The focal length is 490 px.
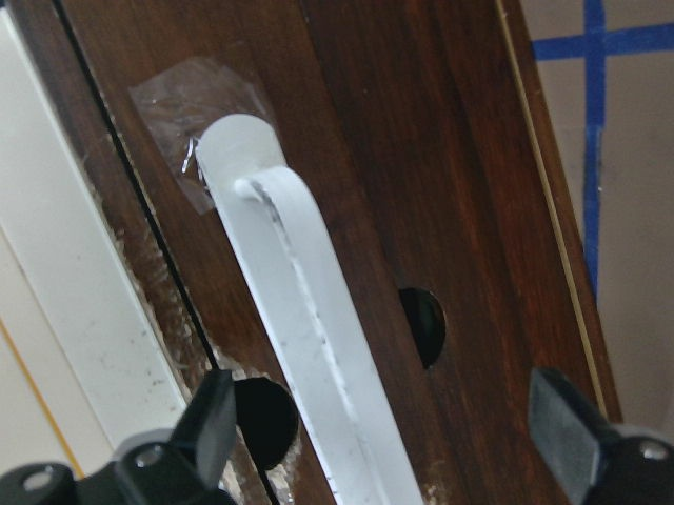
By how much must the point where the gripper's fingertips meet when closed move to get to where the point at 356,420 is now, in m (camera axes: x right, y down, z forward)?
(-0.008, 0.017, 0.001)

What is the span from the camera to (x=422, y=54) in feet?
0.690

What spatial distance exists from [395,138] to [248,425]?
12.8cm

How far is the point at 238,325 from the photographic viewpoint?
0.177 m

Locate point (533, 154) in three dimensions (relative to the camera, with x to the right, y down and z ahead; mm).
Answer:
(91, -47, 240)

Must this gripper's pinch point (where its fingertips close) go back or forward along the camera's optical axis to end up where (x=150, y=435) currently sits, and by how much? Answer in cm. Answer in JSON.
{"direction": "back", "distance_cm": 5.5}

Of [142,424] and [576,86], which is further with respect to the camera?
[576,86]

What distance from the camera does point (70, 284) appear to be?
0.524ft

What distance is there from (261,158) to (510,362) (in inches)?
6.09

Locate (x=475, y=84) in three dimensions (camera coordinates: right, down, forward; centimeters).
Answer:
(5.9, -7.5, 22.3)

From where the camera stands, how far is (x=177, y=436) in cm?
10.8

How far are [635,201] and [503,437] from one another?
0.127 m

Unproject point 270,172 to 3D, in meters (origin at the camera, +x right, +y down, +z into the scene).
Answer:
(-0.024, -0.025, 0.158)

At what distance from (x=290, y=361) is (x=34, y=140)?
111 mm

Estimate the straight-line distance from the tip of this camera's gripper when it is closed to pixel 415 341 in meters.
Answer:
0.059

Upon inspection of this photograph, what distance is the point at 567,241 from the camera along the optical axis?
0.252 meters

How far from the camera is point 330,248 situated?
0.154 m

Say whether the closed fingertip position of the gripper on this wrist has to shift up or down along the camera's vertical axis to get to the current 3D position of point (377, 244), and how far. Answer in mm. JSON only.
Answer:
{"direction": "up", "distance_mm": 41}

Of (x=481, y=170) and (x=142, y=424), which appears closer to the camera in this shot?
(x=142, y=424)

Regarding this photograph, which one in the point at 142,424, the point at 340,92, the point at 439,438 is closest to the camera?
the point at 142,424

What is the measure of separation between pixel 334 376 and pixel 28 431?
9.9 cm

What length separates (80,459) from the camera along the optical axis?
0.164 meters

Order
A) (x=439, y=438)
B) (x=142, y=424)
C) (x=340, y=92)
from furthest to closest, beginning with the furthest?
(x=439, y=438) > (x=340, y=92) > (x=142, y=424)

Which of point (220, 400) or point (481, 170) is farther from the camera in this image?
point (481, 170)

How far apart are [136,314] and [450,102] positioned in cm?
15.4

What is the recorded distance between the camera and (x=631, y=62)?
20.1 centimetres

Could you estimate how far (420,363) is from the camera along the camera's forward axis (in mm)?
215
